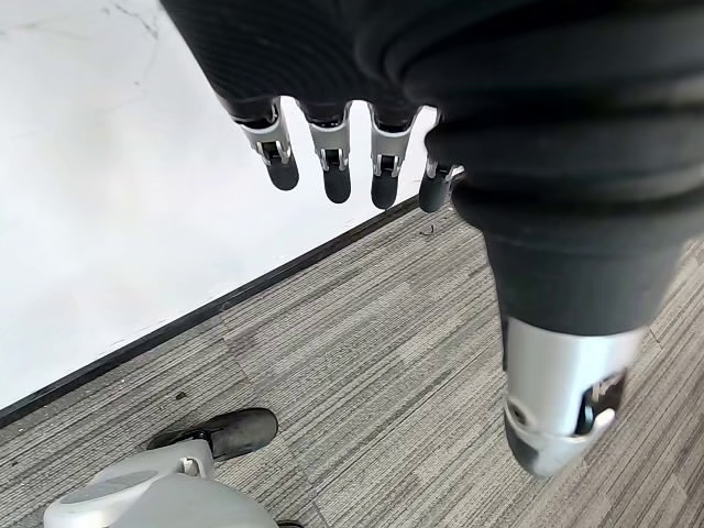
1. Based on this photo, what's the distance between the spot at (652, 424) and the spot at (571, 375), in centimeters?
107.6 cm
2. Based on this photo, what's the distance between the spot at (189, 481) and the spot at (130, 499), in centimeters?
4.5 cm
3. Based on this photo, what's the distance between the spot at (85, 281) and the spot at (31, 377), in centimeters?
21.2 cm
